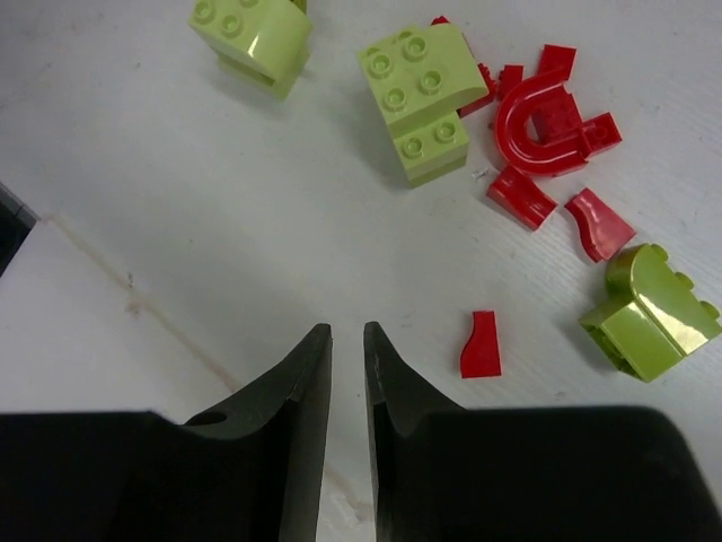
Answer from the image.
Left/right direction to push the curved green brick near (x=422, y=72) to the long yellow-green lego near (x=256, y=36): left.
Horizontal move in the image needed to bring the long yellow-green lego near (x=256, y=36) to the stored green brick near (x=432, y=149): right.
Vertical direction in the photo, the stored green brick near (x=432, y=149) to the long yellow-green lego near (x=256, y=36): up.
